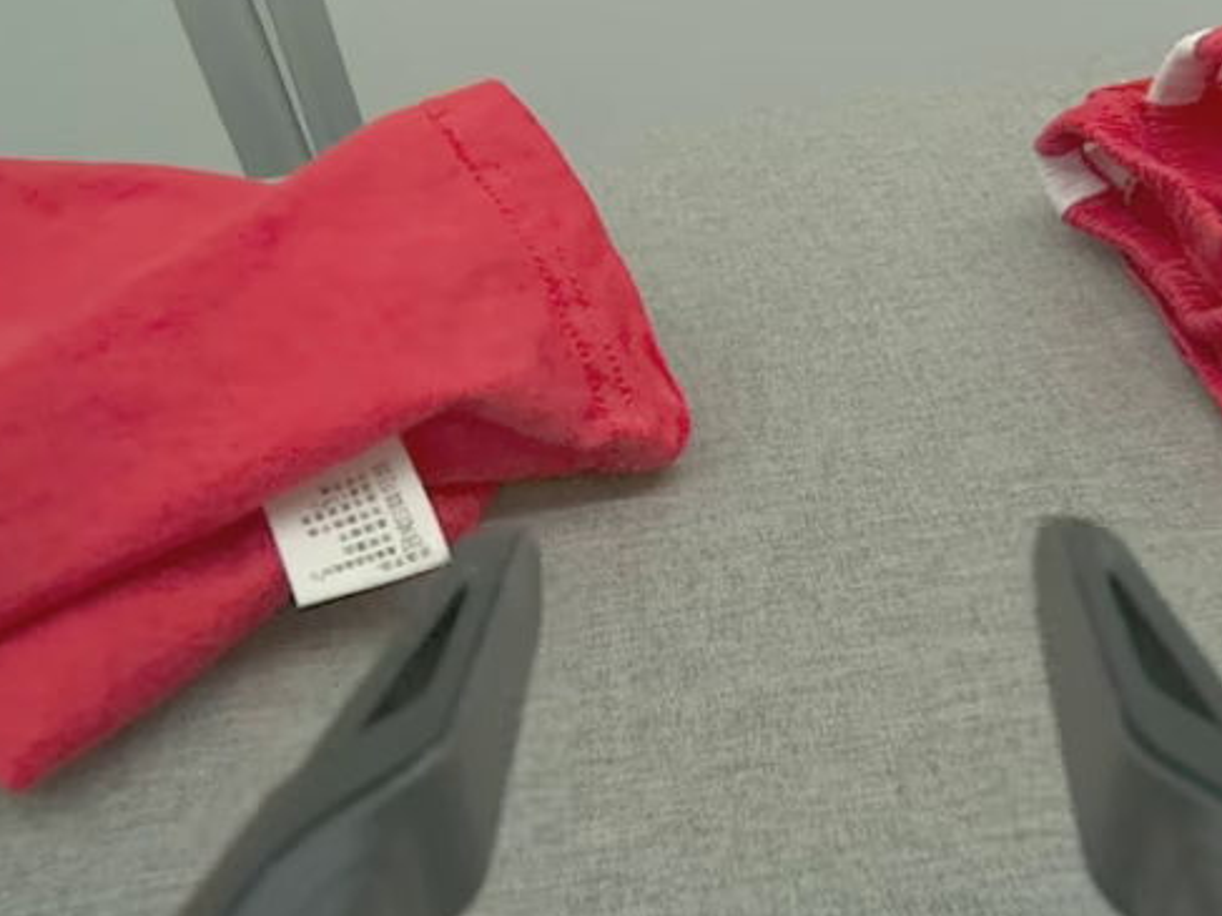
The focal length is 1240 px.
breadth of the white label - 2.6 centimeters
